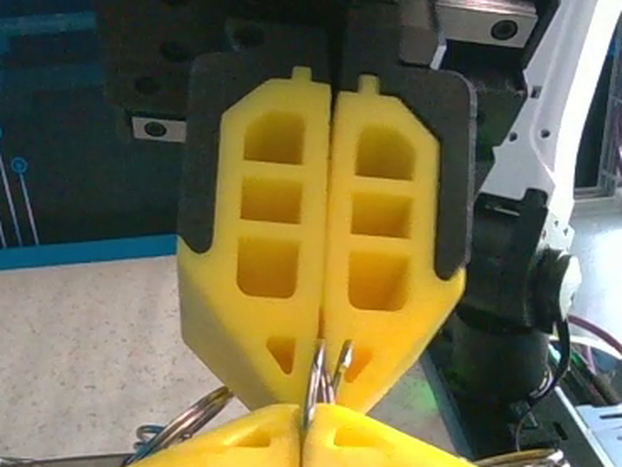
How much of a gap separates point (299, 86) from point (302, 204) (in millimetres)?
23

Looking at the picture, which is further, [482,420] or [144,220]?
[144,220]

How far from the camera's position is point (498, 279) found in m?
0.384

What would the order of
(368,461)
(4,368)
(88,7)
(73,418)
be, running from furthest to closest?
(88,7), (4,368), (73,418), (368,461)

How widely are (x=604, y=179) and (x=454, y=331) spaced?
39.2cm

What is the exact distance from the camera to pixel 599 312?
552mm

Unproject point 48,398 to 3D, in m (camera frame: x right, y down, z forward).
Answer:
(-0.196, 0.123, 0.488)

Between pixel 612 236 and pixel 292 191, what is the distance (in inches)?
24.65

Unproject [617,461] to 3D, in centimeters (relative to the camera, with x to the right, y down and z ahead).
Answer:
(18.6, 13.8, 40.9)

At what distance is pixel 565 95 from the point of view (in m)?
0.380

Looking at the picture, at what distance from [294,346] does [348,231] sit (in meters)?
0.022

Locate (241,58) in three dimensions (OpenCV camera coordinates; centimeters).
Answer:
(-1.3, -3.3, 12.1)

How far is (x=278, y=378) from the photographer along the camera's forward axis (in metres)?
0.109

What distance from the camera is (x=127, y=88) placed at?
5.96 inches

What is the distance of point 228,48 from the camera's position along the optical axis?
0.131 m

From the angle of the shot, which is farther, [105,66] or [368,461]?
[105,66]

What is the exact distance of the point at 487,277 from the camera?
0.388m

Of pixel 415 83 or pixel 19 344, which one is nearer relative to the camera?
pixel 415 83

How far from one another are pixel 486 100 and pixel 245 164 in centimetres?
7.2

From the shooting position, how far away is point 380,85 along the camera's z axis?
0.402 feet

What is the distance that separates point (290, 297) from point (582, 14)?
13.45 inches

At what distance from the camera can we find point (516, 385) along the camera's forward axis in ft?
1.415

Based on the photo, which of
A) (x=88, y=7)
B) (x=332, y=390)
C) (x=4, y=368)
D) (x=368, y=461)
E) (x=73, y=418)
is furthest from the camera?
(x=88, y=7)
